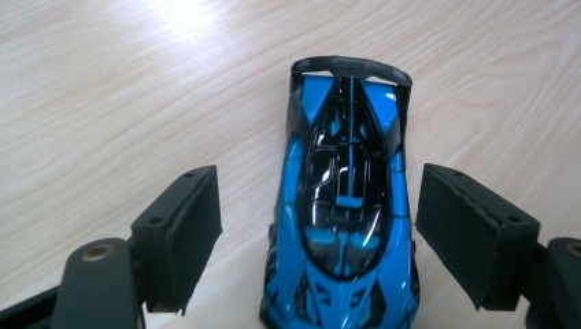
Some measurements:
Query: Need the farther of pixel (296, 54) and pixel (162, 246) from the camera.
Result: pixel (296, 54)
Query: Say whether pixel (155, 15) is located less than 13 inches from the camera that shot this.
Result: yes
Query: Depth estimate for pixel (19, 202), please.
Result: 6.2 inches
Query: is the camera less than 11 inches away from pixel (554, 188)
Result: yes
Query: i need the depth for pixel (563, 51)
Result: 9.2 inches
